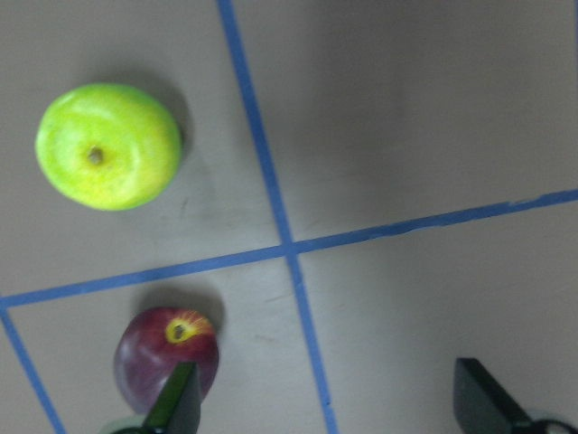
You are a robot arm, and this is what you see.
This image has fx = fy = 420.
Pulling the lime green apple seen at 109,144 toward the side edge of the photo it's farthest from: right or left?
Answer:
right
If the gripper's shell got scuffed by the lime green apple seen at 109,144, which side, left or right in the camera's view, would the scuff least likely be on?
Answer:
right
